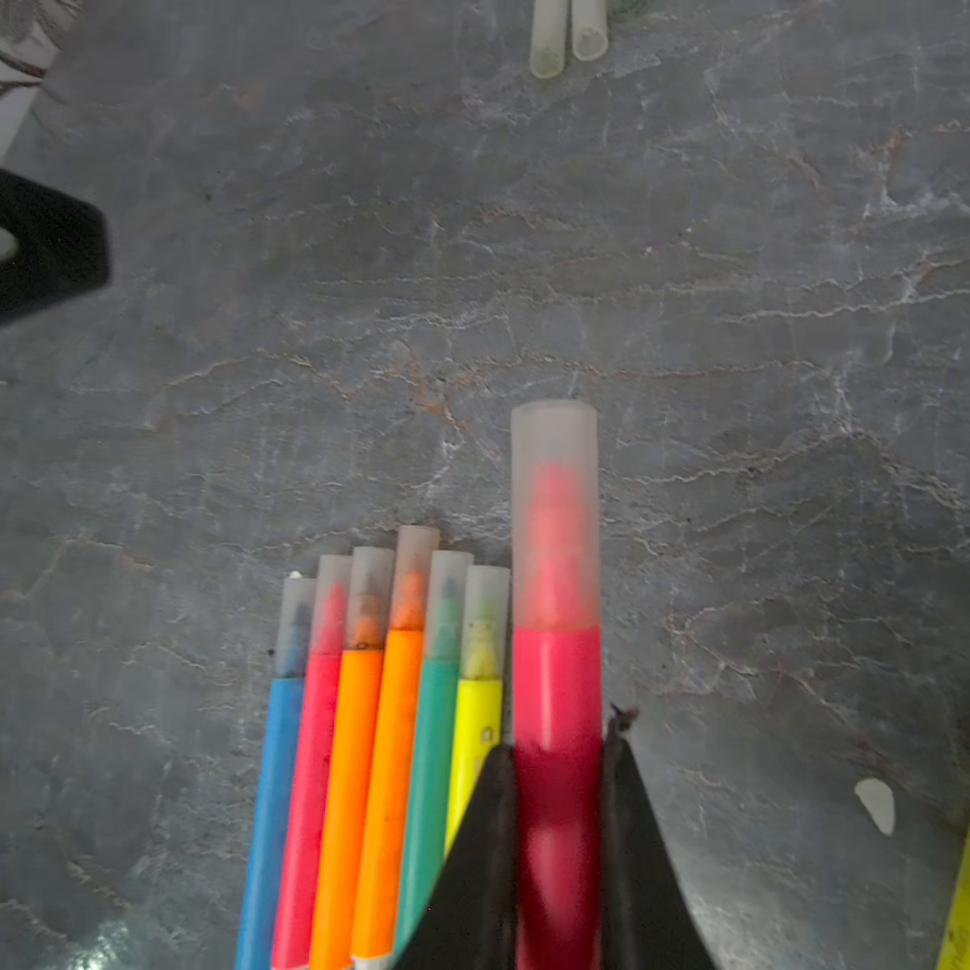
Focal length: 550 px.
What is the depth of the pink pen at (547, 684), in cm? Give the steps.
Real size ≈ 1.4 cm
Edge pixels: (512, 685), (600, 684)
Size in the image = √((600 - 512)² + (685 - 684)²) = 88 px
Depth = focal length × real size / size in the image = 550 × 1.4 / 88 = 8.8 cm
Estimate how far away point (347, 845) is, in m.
0.18
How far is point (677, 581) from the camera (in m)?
0.18
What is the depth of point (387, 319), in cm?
25.1
